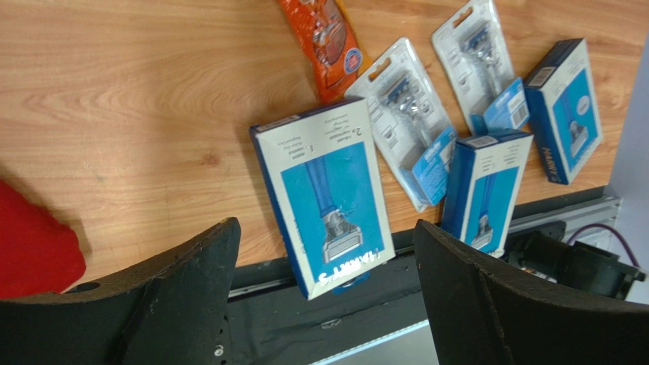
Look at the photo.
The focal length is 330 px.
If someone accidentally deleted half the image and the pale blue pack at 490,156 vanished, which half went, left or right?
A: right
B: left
A

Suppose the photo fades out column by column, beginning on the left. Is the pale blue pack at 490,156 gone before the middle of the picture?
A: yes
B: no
B

